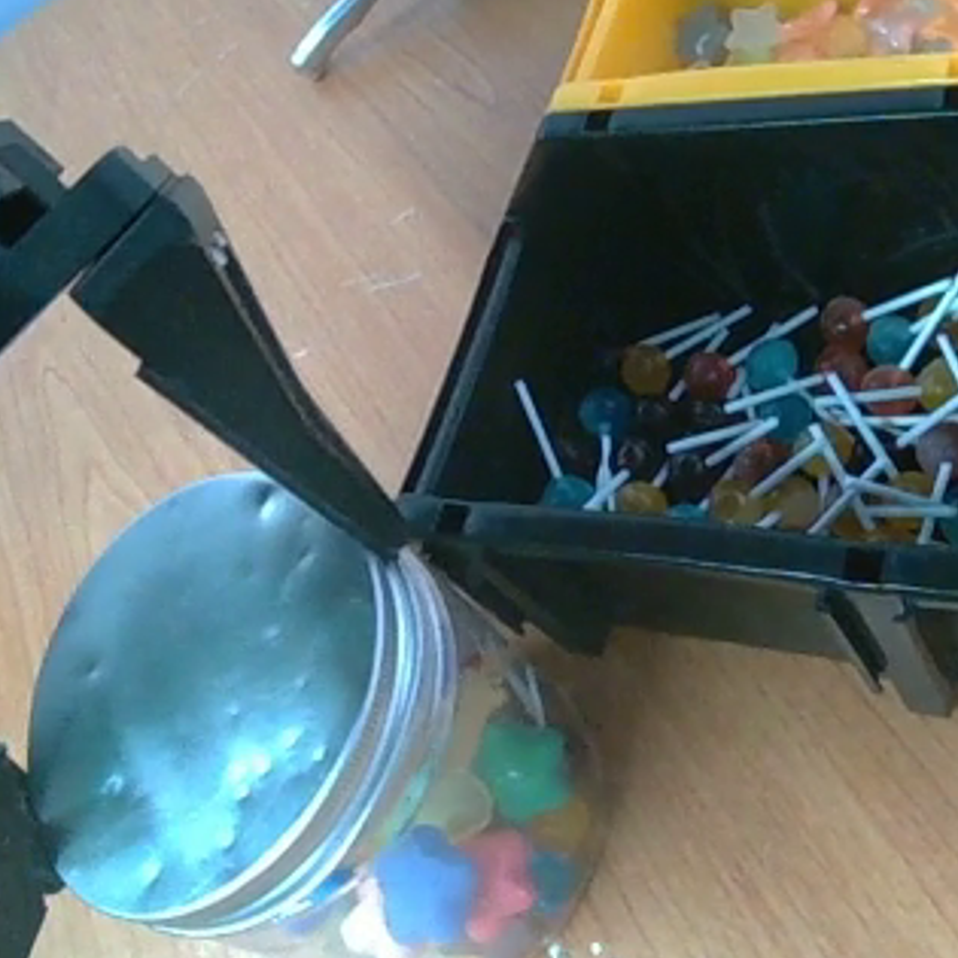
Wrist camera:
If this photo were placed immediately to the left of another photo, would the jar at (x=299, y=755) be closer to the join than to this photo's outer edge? no
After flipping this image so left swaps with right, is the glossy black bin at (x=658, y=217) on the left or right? left
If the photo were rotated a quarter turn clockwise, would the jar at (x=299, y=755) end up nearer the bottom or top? top
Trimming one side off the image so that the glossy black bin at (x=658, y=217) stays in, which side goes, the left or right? left
